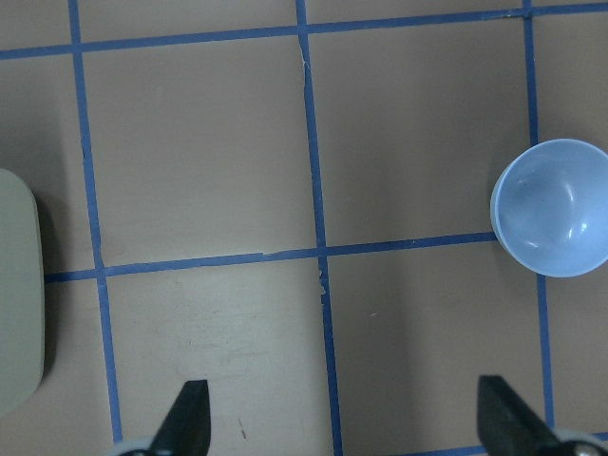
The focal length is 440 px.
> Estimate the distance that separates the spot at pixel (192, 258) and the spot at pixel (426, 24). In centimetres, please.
Approximately 35.6 centimetres.
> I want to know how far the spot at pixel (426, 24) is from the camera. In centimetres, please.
I'd estimate 47.1 centimetres.
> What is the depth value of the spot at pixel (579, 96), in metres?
Maybe 0.479 metres.
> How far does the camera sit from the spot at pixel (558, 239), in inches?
18.8 inches, roughly.
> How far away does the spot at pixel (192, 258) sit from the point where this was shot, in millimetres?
Approximately 476 millimetres.
